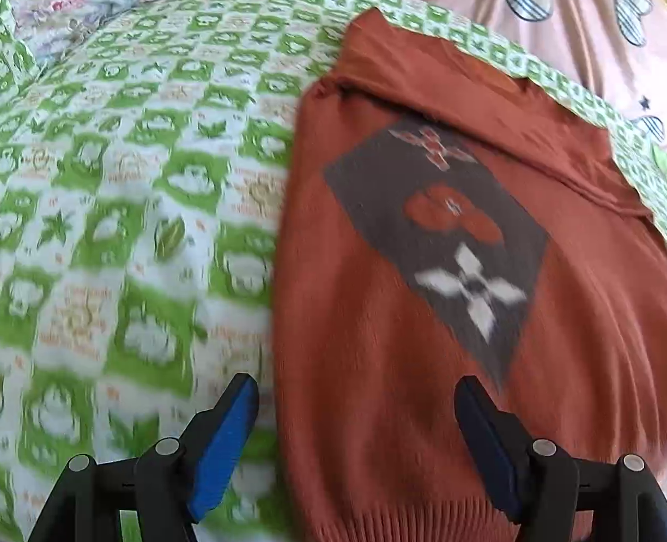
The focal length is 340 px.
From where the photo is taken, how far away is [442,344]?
0.140 metres

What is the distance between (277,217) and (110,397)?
117mm

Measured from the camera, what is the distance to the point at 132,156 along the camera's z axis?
0.565 feet

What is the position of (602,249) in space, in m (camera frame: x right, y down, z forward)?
(0.254, -0.026, 0.246)

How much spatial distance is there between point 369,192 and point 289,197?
1.80 inches

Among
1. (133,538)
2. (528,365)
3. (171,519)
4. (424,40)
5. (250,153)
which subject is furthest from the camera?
(424,40)

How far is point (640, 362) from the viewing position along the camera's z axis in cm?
17.7

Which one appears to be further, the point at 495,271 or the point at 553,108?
the point at 553,108

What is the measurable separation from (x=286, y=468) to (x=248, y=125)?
0.205 metres

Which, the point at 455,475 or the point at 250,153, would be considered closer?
the point at 455,475

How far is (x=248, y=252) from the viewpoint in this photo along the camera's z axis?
156mm

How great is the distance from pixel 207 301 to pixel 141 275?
3.4 cm

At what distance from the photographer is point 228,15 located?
1.047 ft

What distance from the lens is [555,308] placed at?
17.7 cm

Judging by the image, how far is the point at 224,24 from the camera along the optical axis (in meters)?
0.310

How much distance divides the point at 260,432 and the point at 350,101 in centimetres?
23.9

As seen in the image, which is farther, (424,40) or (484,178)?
(424,40)

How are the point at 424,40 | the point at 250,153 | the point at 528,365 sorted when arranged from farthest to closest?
the point at 424,40 → the point at 250,153 → the point at 528,365

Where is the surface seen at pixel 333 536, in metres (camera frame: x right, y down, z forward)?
(-0.002, 0.090, 0.089)

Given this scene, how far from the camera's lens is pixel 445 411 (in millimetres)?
122

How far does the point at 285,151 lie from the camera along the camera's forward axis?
20.6 cm

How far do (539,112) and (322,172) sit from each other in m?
0.411

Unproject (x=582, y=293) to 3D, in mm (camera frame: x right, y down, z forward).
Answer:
(171, 13, 186)
